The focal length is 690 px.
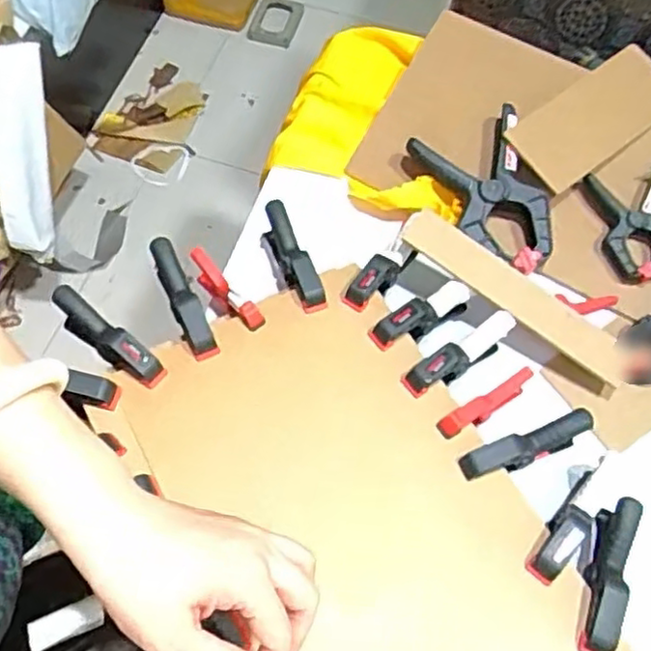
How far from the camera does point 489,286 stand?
599mm

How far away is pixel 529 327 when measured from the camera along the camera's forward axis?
23.67 inches

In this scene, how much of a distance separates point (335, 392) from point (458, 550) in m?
0.155

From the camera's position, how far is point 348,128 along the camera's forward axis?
0.741 m

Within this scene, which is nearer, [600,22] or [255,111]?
[600,22]

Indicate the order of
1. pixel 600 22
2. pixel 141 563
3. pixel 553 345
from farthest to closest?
pixel 600 22 → pixel 553 345 → pixel 141 563

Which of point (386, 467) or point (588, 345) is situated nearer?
point (386, 467)

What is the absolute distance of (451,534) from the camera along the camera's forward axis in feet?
1.698

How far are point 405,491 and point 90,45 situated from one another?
5.323 ft

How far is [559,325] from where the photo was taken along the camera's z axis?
60.4 cm

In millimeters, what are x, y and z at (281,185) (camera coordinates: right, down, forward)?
(-47, -148, 735)

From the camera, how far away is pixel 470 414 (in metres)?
0.546

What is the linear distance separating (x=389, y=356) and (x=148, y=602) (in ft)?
0.998

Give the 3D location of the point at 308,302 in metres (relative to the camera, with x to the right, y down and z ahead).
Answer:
(-0.015, -0.020, 0.597)

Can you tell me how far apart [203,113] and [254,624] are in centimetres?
156.0

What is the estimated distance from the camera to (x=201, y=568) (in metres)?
0.349

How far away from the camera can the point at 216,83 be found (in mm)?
1800

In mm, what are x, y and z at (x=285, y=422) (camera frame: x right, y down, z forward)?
(-33, 79, 563)

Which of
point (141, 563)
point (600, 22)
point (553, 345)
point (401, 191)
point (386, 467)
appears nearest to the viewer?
point (141, 563)

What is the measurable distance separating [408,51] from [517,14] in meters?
0.127

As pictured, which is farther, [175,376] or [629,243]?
[629,243]

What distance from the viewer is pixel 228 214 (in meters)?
1.673

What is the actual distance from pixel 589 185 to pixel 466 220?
0.129 metres
